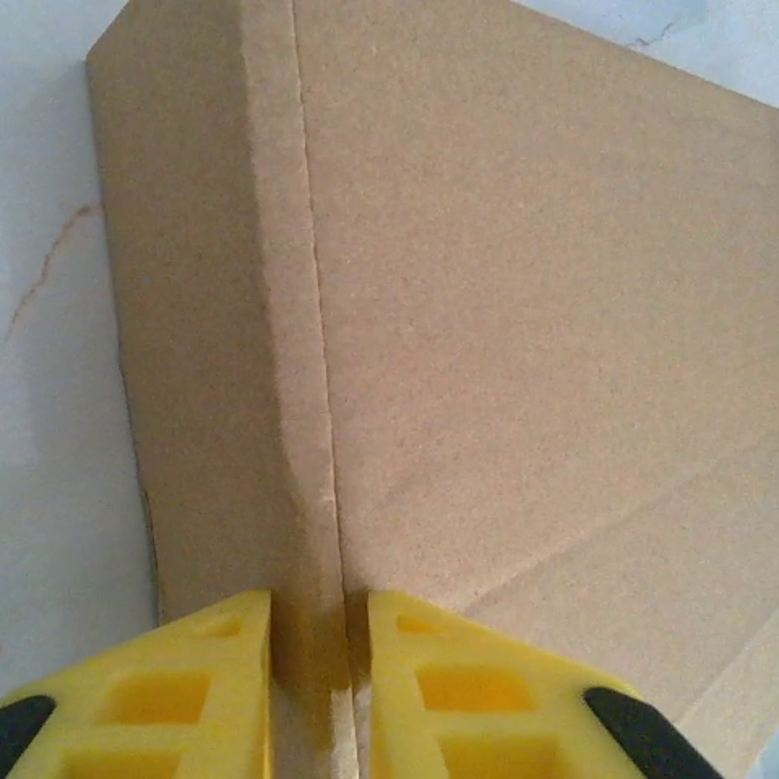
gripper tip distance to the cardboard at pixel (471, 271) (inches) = 2.6
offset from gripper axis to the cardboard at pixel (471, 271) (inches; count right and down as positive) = 1.1, -1.6
